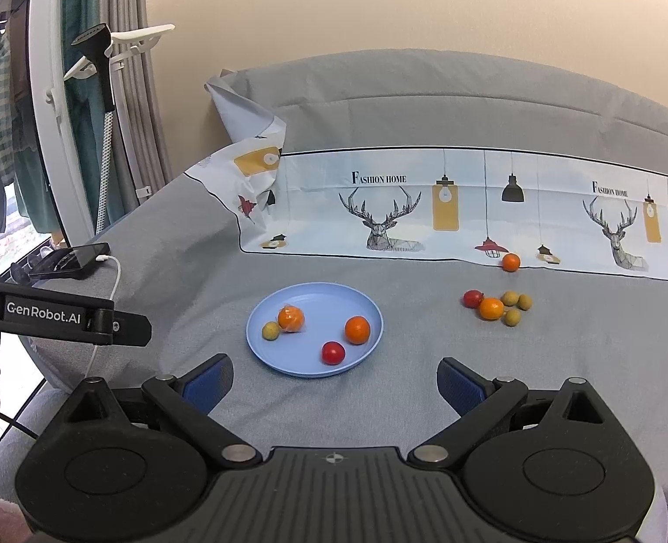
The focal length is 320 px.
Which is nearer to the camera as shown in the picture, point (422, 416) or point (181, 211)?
point (422, 416)

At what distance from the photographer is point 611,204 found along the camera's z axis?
0.585 m

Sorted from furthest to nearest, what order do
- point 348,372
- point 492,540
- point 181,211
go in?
point 181,211 → point 348,372 → point 492,540

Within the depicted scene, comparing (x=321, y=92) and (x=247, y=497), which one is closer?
(x=247, y=497)

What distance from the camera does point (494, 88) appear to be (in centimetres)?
60.3

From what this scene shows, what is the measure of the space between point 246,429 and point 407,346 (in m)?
0.243

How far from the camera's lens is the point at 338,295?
20.90 inches

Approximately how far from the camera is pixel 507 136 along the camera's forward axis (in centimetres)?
63.1

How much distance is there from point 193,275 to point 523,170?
2.401 feet

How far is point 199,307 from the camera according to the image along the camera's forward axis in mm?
525

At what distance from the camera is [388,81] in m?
0.658

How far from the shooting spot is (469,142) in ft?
2.166

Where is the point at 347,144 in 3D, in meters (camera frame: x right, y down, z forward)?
(0.032, -0.299, 0.728)

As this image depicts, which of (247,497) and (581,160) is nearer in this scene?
(247,497)

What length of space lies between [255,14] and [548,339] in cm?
109.8

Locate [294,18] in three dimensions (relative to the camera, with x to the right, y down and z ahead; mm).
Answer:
(-113, -733, 730)

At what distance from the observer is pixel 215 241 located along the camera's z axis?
0.593m

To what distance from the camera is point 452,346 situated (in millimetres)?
433

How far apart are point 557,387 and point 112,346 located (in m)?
0.578

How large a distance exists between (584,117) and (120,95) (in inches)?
47.67

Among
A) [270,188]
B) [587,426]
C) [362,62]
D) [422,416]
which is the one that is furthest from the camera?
[270,188]

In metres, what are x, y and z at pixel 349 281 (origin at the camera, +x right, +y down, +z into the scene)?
(0.028, 0.017, 0.586)

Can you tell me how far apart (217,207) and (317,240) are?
0.233 m
